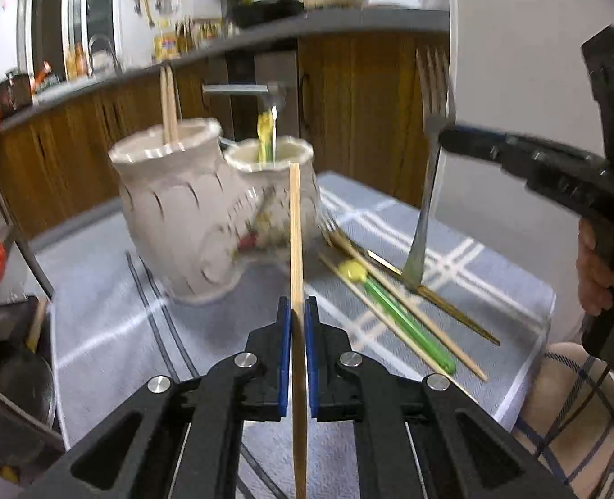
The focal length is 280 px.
Along the viewing direction, how far away is the surface at (270, 76)? Approx. 66.6 centimetres.
I need to know which is nearer the camera, the surface at (220, 56) or the surface at (222, 315). The surface at (222, 315).
What's the distance to the surface at (276, 409) from the camera position? Approx. 6.6 centimetres.
